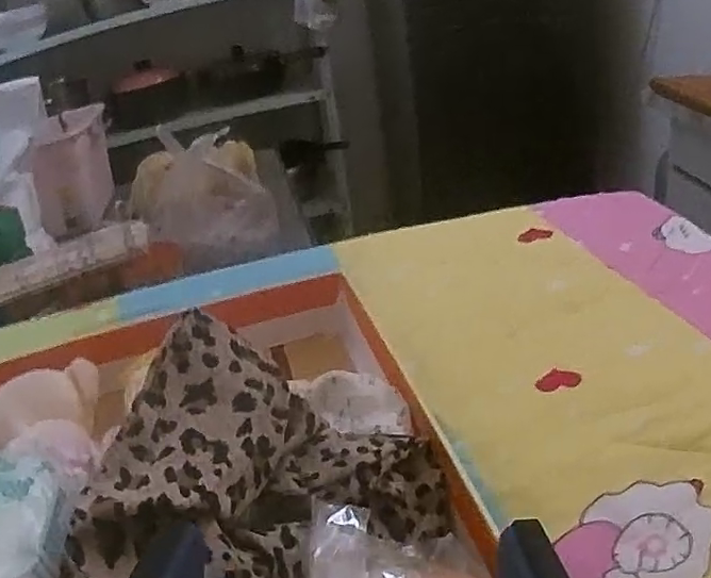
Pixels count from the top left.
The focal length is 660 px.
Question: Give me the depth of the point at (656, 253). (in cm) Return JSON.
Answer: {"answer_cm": 34.7}

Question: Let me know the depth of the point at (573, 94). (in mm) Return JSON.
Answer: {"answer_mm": 1785}

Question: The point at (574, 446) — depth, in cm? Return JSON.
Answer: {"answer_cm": 22.6}

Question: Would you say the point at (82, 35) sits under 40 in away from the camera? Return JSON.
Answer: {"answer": false}

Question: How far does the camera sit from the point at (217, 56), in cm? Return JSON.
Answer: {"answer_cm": 196.7}

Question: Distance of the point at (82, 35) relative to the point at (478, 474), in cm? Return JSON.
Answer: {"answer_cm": 183.1}

